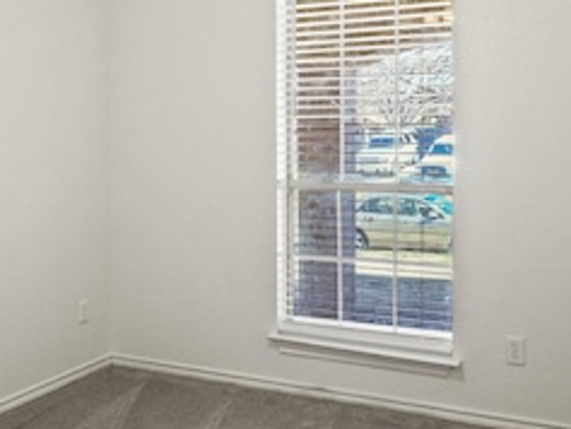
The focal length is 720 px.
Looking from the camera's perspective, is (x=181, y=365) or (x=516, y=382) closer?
(x=516, y=382)

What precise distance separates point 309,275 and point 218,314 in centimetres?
57

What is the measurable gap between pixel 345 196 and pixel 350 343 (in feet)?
2.40

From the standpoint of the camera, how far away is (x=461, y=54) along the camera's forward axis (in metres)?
3.28

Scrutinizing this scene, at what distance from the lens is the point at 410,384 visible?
3.55m

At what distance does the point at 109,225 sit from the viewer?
4248 millimetres

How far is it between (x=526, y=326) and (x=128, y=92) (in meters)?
2.48

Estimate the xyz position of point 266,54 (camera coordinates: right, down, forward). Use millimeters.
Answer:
(-102, -858, 3722)

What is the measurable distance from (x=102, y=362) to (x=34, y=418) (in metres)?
0.75

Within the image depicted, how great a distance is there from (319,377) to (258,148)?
122 centimetres

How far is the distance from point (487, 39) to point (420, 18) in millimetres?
356

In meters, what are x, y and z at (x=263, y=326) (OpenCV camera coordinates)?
(-0.11, 0.58, 3.89)

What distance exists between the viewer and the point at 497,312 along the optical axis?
3.34 metres

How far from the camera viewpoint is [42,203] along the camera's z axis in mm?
3784

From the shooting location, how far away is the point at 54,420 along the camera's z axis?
3499 mm

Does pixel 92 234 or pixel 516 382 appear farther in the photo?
pixel 92 234

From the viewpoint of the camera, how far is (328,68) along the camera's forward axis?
3.64m

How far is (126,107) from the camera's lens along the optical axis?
13.6 ft

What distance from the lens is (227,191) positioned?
391 cm

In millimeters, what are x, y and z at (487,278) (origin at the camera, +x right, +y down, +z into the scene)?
(936, 282, 3342)
